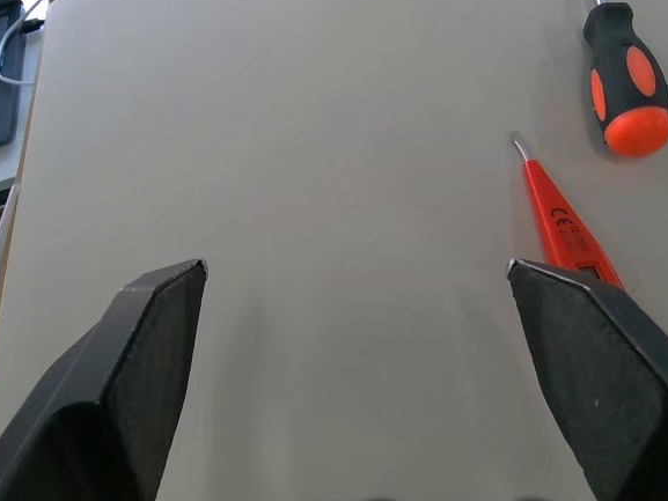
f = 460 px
### From where this photo was taken, how far away is the spot at pixel [570, 162]? (Unit: cm) Number only.
16.0

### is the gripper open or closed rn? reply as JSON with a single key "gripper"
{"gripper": "open"}

### What is the distance between the spot at pixel [572, 120] and the spot at pixel [574, 6], measured point to point? (Unit: cm) Number only.
6.5

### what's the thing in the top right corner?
It's a screwdriver, with its handle facing the camera.

### Say the depth of the spot at pixel [601, 440]. (Unit: cm) Number only.
7.1

### From the camera's point of view, which is nearer: the spot at pixel [276, 449] or the slim screwdriver at [564, 221]?
spot at pixel [276, 449]

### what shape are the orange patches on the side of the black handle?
elongated ovals

